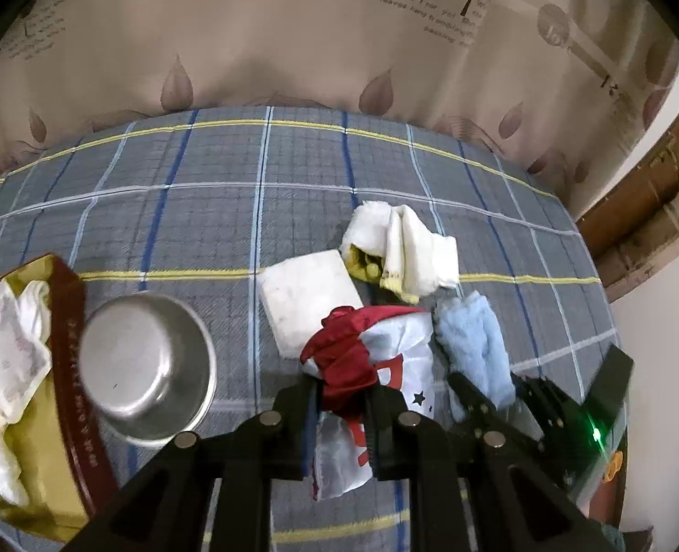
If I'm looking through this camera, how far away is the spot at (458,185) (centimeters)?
36.6 centimeters.
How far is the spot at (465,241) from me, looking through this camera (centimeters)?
31.7 centimeters.
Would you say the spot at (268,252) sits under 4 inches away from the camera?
No.
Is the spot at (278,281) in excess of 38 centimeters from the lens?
No.
